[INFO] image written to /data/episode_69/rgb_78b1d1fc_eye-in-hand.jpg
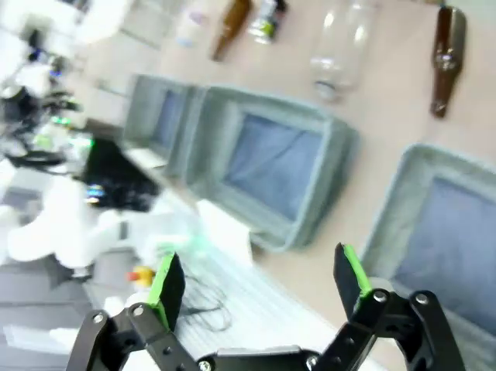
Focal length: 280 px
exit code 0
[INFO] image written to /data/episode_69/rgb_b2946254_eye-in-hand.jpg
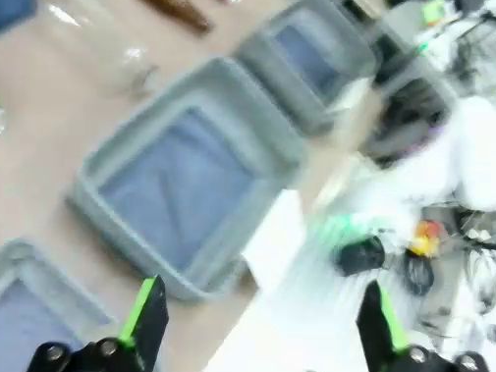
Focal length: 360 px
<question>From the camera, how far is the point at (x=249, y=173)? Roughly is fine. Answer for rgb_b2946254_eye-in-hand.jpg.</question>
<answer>23 inches</answer>
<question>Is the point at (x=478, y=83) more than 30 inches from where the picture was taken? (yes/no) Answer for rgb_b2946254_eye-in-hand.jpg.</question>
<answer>Yes</answer>
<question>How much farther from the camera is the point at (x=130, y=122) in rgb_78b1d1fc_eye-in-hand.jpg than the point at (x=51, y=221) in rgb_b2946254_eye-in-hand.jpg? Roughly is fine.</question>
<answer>15 inches</answer>
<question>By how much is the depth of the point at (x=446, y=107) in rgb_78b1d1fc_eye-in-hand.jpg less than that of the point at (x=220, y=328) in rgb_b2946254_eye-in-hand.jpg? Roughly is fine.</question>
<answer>6 inches</answer>
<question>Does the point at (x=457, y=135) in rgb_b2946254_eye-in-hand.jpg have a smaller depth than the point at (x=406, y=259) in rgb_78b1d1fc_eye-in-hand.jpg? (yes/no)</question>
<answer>No</answer>
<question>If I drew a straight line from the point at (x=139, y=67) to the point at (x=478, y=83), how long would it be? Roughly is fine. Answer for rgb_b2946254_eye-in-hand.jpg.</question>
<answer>84 inches</answer>
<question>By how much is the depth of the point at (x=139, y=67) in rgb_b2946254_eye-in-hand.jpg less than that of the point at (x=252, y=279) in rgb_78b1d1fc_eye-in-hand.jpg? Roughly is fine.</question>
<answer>6 inches</answer>
